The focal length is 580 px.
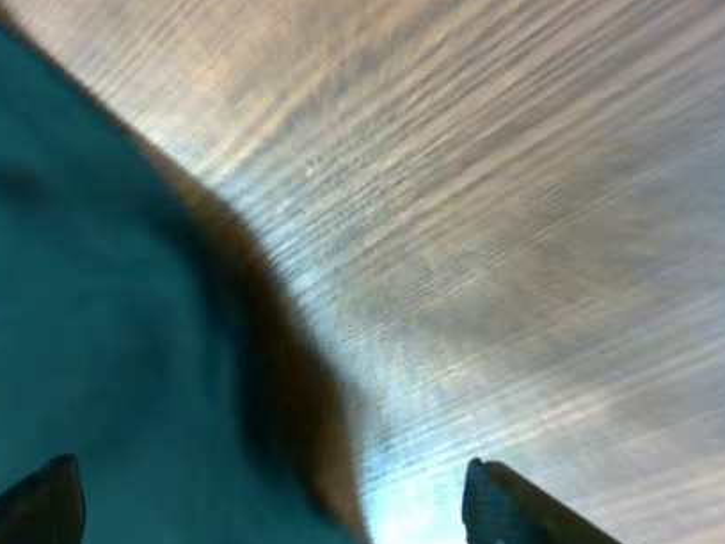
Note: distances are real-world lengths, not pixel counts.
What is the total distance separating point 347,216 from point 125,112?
0.059m

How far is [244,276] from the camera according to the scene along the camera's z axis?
135 mm

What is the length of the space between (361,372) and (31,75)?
0.110 meters

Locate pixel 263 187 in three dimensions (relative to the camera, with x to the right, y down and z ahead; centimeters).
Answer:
(-2.3, -1.9, 12.9)

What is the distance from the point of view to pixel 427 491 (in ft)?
0.449

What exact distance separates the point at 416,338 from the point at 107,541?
0.117 m

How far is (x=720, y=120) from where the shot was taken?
0.108 m

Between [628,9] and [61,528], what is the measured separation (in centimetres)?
12.5

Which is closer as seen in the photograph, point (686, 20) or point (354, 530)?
point (686, 20)

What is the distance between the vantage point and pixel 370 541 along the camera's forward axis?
0.471 ft

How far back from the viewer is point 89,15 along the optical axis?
128mm

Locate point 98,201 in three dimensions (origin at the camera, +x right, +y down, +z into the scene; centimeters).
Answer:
(-6.7, -1.8, 13.9)

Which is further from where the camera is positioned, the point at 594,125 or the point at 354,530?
the point at 354,530

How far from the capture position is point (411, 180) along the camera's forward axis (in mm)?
121

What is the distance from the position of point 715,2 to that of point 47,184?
0.482ft

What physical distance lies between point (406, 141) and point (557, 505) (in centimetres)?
7.2

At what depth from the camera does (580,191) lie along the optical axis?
115 mm

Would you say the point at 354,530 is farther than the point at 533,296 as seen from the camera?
Yes

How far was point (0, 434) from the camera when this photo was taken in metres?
0.166

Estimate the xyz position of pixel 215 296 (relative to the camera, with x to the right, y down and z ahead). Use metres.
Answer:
(-0.036, 0.006, 0.137)

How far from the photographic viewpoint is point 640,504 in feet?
0.415
